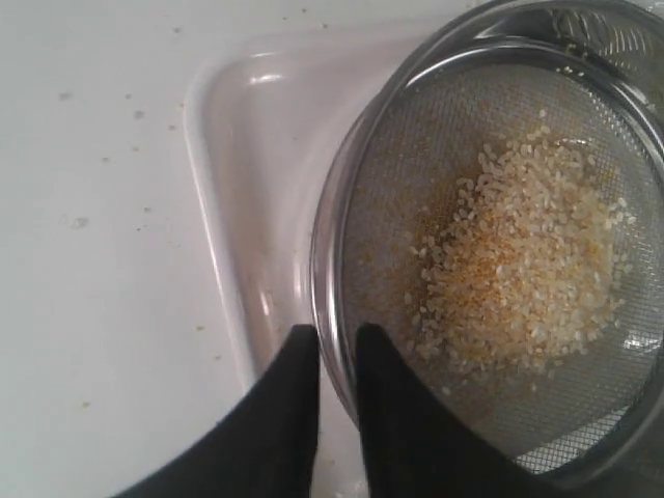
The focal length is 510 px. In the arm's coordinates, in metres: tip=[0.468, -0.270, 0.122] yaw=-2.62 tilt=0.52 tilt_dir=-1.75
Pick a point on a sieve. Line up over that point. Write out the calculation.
Sieve: at (584, 61)
Where the gripper would land: (254, 311)
Offset right in the image ≈ 0.138 m
Offset up in the image ≈ 0.108 m
Image right, in the arm's axes = (cos(yaw), sin(yaw)) = (cos(-2.62), sin(-2.62)) = (-0.867, -0.498)
Image up, in the arm's axes = (-sin(yaw), cos(yaw)) = (0.498, -0.867)
Move = offset right × image right + offset up × image up = 0.138 × (-0.867, -0.498) + 0.108 × (0.498, -0.867) = (-0.066, -0.162) m
Target = tip + move = (0.468, -0.270) + (-0.066, -0.162) = (0.402, -0.432) m
Distance to move = √((-0.066)² + (-0.162)²) = 0.175 m
Already lined up (within 0.02 m)? 0.175 ≥ 0.02, so no
